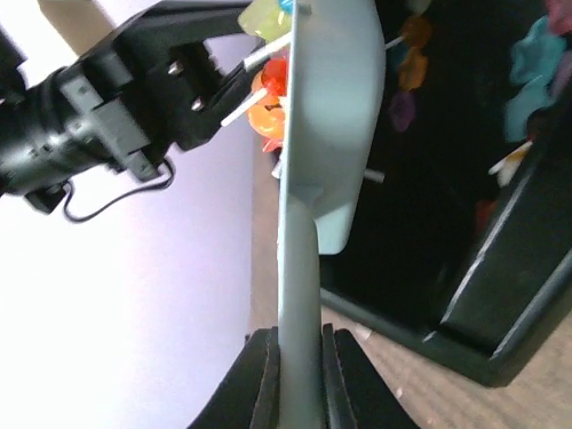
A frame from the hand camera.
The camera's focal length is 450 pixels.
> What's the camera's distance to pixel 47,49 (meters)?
0.653 meters
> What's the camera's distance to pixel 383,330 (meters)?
0.137 meters
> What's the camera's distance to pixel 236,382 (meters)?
0.070 meters
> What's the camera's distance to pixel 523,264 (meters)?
0.111 meters
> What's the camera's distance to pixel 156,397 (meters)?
0.784 meters
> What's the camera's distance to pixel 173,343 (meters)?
0.774 meters
